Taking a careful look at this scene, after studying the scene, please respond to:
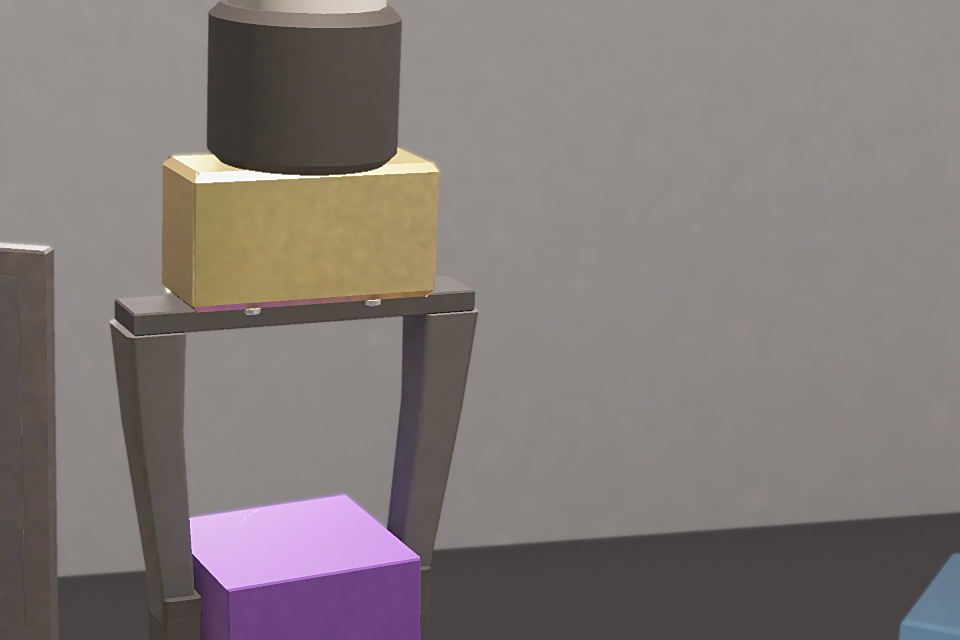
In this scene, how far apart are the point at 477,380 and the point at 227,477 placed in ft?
1.656

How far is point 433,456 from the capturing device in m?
0.634

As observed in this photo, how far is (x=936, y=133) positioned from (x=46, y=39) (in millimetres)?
1732

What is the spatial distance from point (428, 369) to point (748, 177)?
3823 millimetres

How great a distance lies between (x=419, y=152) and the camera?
13.769ft

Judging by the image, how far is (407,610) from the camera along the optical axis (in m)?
0.620

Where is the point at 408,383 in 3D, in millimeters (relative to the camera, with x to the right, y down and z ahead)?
(-20, 18, 636)

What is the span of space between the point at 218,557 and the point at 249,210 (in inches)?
3.83

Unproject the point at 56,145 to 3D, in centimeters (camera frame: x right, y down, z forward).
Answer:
(-73.8, -30.4, 400.1)

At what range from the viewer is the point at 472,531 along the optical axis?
442.2cm

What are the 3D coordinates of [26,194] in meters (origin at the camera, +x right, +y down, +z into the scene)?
(-0.792, -0.219, 4.008)

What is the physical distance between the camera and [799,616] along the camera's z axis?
4142 mm

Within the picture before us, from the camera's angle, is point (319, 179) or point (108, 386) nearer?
point (319, 179)

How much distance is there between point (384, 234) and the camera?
23.80 inches

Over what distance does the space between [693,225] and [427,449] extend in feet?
12.436

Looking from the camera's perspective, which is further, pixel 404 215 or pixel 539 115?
pixel 539 115

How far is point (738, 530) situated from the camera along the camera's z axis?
4574 mm

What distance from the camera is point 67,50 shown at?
13.009ft

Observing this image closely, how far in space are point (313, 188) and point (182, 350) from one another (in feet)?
0.177

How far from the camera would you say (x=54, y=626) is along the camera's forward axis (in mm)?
780
